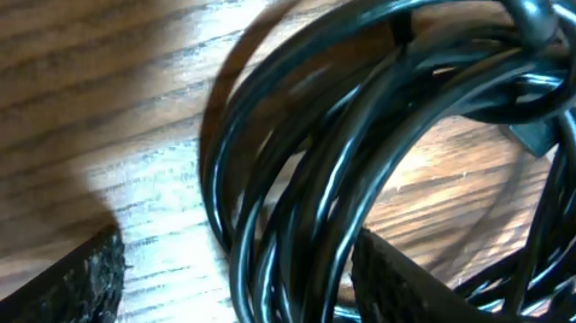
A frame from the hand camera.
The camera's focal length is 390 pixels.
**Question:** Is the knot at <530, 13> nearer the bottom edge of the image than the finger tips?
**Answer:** no

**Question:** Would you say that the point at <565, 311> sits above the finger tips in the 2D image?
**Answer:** no

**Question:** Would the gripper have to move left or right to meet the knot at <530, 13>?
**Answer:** right

